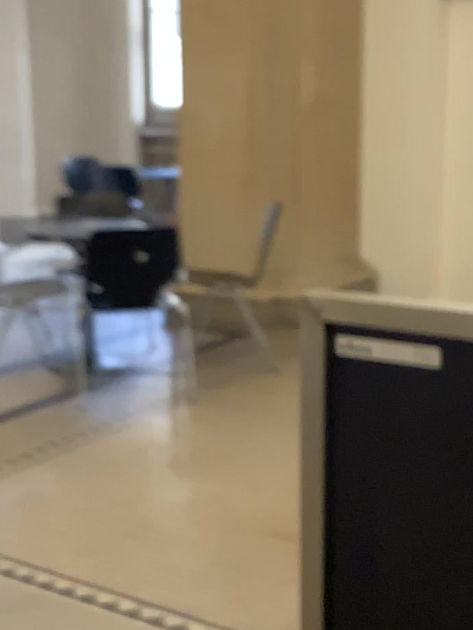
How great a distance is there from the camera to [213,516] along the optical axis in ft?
12.1

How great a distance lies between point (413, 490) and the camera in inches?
47.2

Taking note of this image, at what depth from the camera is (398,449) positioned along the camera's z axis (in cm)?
120

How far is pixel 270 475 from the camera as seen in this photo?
4.06 meters

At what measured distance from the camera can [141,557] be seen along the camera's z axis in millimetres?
3378
